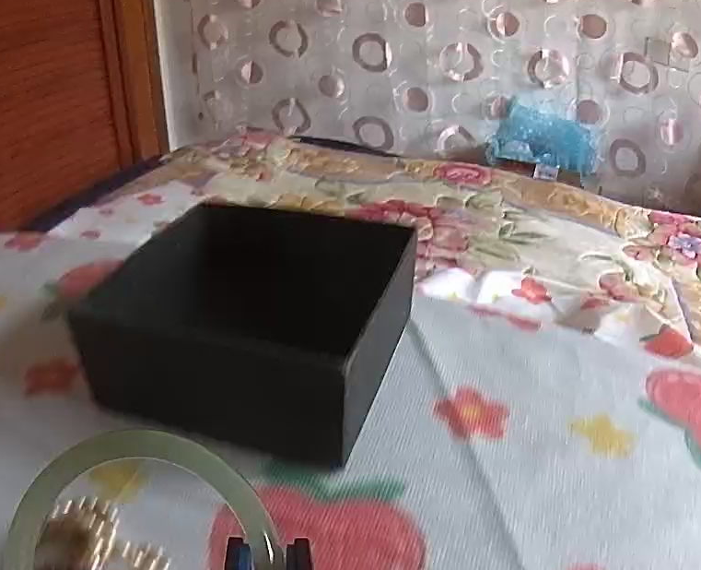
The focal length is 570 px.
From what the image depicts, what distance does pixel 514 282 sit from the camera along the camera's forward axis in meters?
0.926

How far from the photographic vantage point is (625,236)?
1162 mm

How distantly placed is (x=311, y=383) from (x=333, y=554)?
0.063m

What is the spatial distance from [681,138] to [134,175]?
1747mm

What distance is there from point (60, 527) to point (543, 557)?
18.0 cm

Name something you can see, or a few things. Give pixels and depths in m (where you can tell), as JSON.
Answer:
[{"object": "black box", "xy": [249, 331]}, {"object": "strawberry-print tablecloth", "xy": [594, 534], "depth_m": 0.197}, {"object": "green bangle", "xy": [51, 534]}]

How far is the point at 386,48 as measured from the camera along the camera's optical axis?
1959mm

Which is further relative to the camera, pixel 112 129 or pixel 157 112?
pixel 157 112

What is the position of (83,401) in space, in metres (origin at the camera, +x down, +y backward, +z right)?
(0.054, -0.254, -0.131)

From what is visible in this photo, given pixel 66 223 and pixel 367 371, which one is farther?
pixel 66 223

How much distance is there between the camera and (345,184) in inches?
51.82

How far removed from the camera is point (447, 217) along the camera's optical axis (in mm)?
1183

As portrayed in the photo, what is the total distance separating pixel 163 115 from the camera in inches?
90.76

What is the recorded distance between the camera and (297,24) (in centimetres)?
200.4

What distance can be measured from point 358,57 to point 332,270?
1.895 metres

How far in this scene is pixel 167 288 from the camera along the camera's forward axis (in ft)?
0.964

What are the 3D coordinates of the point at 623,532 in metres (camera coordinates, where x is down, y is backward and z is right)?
(0.092, -0.197, 0.115)

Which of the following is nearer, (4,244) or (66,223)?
(4,244)
